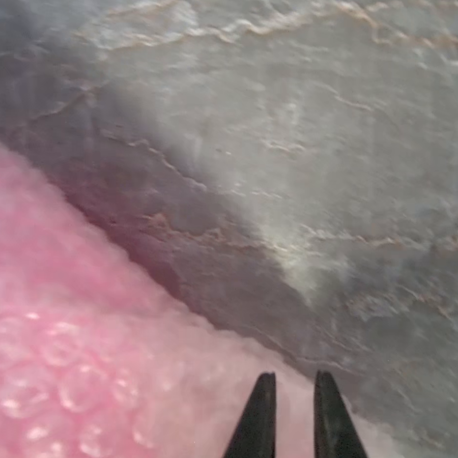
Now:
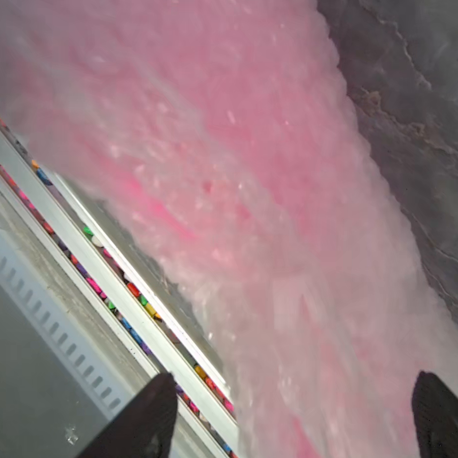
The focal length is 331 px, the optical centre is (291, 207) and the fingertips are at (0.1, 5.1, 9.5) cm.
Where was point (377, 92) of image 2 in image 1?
[159, 213]
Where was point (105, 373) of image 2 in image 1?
out of view
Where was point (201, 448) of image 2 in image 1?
out of view
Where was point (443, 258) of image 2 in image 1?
[311, 365]
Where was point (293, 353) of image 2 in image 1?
out of view
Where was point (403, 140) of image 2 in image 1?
[207, 252]
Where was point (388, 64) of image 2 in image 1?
[157, 181]
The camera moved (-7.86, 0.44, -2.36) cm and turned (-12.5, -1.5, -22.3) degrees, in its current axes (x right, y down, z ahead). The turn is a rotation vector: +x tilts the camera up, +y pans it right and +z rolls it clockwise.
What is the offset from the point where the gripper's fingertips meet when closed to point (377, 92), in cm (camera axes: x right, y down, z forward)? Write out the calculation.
In image 1: (159, 213)
Lens distortion: small
Corrected for the turn = (159, 213) rotated by (12.5, 1.5, 22.3) degrees = (186, 91)
Shift in x = 186 - 377 = -191 px
Pixels from centre = 186 - 291 = -105 px
Depth = (focal length * move right - pixels from centre * move ahead) / shift = (331 * (-7.86) - (-105) * (-2.36)) / (-191) = (-2601.66 - 247.8) / (-191) = -2849.46 / (-191) = 14.9 cm
Right of the camera ≈ 3.9 cm
Down from the camera ≈ -4.8 cm
From the fingertips = (right, down, depth) - fingertips = (3.9, -4.8, 14.9) - (0.1, 5.1, 9.5) = (3.8, -9.9, 5.4) cm
Between the fingers? no
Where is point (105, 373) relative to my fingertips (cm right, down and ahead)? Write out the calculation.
In image 1: out of view, so can't triangulate
Depth ≈ 26.7 cm
Right of the camera ≈ -15.1 cm
Down from the camera ≈ 12.5 cm
From the fingertips = (right, down, depth) - fingertips = (-15.1, 12.5, 26.7) - (0.1, 5.1, 9.5) = (-15.2, 7.4, 17.2) cm
Between the fingers? no
